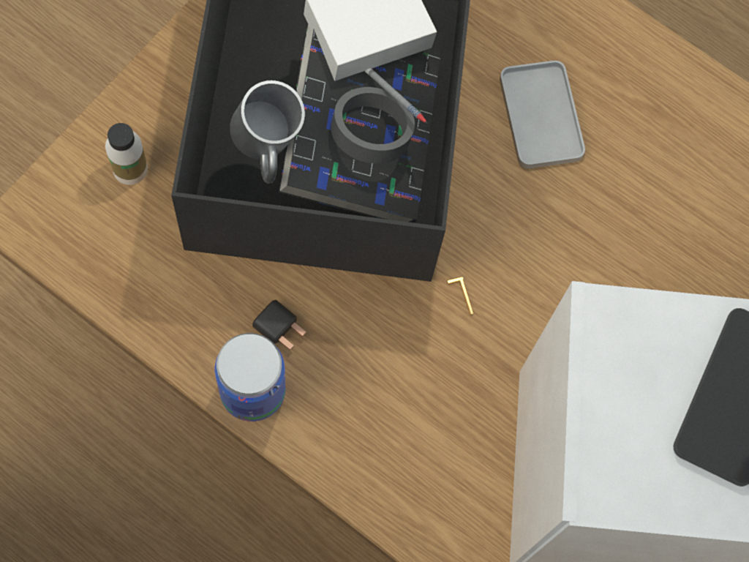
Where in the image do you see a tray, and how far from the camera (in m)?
(541, 114), 1.711 m

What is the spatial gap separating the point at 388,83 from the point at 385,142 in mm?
69

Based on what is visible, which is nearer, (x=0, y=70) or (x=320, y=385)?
(x=320, y=385)

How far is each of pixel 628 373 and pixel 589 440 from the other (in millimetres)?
76

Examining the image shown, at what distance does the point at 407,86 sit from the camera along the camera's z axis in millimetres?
1615

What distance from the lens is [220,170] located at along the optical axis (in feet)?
5.456

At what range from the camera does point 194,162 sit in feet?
5.211

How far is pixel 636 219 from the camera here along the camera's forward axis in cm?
167.4

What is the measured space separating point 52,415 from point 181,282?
687 mm

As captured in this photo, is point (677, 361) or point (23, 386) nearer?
point (677, 361)

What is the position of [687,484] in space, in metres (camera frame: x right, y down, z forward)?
(0.286, 0.185, 1.235)

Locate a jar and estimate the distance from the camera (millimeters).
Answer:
[250,377], 1463 millimeters

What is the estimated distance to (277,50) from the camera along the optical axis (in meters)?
1.721

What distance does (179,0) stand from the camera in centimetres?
246.0

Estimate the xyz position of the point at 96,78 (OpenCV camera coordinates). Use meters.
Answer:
(-0.493, -0.358, 2.400)

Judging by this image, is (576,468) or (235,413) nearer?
(576,468)

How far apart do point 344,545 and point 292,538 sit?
0.083 metres

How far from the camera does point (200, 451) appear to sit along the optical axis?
2.192m

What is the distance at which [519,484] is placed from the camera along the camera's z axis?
1.510 m
